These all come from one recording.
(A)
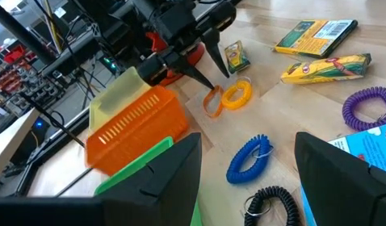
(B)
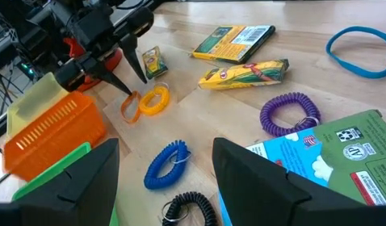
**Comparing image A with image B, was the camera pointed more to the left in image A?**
Yes

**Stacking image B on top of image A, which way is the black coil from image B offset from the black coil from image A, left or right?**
Left

